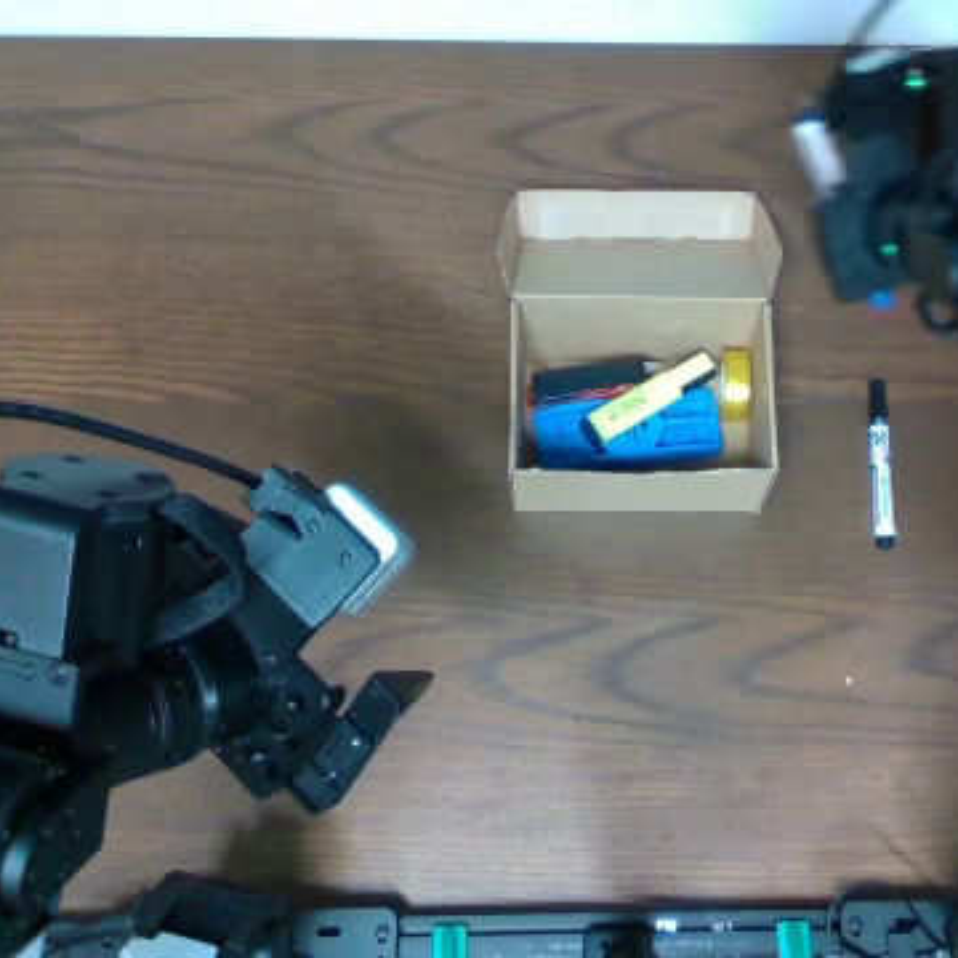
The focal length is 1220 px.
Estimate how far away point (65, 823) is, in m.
0.380
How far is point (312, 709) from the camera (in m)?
0.499
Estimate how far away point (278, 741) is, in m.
0.509
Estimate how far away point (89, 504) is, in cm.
39.7
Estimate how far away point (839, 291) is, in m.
0.733
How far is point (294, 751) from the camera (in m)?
0.506
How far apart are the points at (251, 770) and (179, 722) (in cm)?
6.4
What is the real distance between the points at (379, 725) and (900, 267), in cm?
38.8
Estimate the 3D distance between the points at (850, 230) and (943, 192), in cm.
8.0
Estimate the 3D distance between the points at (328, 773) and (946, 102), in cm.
43.7
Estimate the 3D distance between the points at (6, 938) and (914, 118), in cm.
54.0
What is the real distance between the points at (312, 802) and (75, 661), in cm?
16.5
